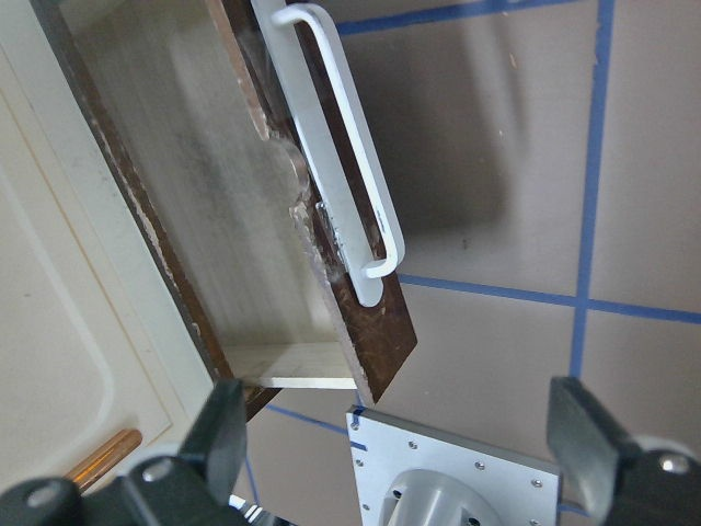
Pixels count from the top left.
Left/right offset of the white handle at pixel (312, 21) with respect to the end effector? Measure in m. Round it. Best guess: 0.04 m left.
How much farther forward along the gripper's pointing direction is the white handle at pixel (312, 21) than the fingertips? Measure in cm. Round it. It's 14 cm.
